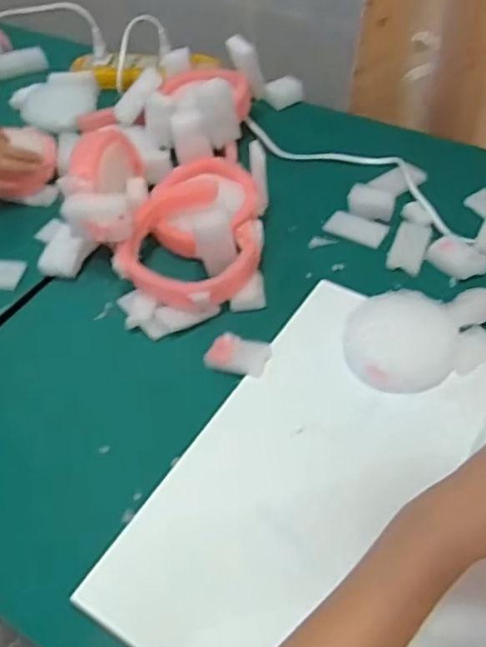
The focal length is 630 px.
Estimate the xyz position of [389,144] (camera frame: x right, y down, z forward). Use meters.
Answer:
(0.155, -0.190, 0.652)

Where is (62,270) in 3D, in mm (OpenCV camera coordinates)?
(-155, -46, 546)

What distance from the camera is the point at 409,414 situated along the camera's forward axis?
435mm

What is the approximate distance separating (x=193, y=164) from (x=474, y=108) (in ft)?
1.113

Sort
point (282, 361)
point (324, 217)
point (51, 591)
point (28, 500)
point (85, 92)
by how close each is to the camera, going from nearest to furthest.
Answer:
point (51, 591)
point (28, 500)
point (282, 361)
point (324, 217)
point (85, 92)

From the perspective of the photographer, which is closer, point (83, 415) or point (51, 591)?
point (51, 591)

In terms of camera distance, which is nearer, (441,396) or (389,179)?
(441,396)

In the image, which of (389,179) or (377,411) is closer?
(377,411)

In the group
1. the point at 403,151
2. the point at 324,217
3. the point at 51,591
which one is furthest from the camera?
the point at 403,151

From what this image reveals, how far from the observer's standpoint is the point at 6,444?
0.446 m

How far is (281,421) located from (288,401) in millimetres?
17

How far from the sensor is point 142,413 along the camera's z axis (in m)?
0.456

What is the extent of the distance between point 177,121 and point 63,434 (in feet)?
0.944

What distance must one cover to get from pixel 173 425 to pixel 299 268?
184 mm

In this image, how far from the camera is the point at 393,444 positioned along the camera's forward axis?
16.54 inches

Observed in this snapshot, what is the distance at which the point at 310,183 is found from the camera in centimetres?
62.5

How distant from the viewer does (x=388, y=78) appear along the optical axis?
2.340 feet

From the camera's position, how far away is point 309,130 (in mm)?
681

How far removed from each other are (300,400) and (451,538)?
171 mm

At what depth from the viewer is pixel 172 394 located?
46.5 cm

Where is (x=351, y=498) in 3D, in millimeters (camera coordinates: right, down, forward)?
(68, 109, 394)

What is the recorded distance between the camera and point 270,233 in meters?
0.581

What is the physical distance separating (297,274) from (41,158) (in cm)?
28.0
